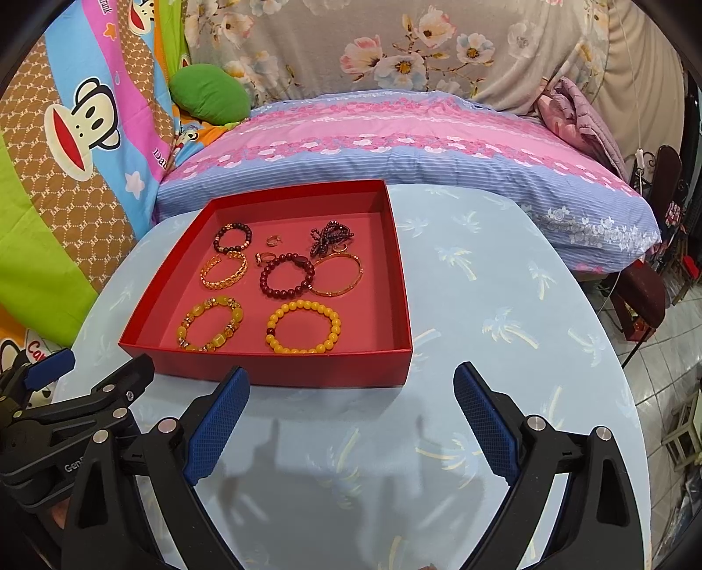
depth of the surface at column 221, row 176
It's about 43.9 centimeters away.

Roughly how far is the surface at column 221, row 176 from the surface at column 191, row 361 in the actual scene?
It comes to 40.3 centimeters.

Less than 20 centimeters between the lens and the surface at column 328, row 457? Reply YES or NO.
YES

